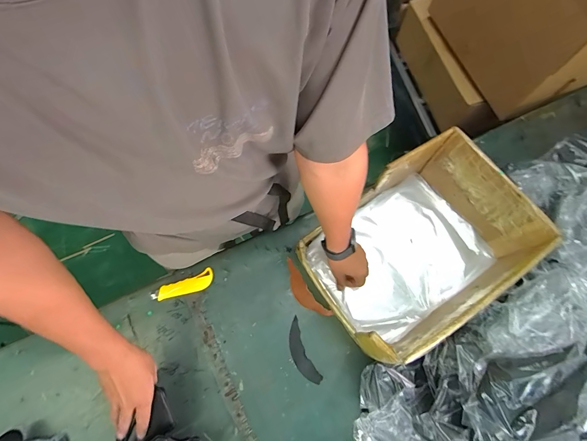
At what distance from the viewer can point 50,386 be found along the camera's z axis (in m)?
0.651

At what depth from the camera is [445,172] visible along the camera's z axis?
0.742 metres

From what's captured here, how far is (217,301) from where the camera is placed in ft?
2.366

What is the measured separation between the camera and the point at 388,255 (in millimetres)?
748

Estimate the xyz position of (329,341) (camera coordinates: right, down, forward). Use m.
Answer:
(0.081, 0.273, 0.703)

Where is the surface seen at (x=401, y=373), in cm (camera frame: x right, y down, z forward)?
(21.6, 30.6, 62.1)

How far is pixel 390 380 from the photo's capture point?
616 millimetres

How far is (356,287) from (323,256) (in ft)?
0.346

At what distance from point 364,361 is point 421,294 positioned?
0.199 metres

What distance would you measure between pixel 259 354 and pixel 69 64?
2.121ft

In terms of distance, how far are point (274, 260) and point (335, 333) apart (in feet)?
0.717

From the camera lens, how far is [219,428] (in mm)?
645

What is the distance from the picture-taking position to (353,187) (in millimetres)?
439

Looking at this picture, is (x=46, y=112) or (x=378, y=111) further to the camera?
(x=378, y=111)

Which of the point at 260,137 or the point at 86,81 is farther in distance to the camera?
the point at 260,137

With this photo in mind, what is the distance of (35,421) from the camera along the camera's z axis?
2.043 feet

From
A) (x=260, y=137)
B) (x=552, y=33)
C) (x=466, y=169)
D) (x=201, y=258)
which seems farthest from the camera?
(x=552, y=33)

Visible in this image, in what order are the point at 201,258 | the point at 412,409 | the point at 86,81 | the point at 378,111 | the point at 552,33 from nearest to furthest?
the point at 86,81, the point at 378,111, the point at 412,409, the point at 201,258, the point at 552,33

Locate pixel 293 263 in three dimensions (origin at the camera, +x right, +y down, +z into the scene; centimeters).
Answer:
(0.1, 10.4, 75.7)

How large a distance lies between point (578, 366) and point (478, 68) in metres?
0.935

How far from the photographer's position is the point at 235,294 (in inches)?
28.68

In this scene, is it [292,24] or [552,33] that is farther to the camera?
[552,33]

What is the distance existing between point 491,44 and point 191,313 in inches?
46.87
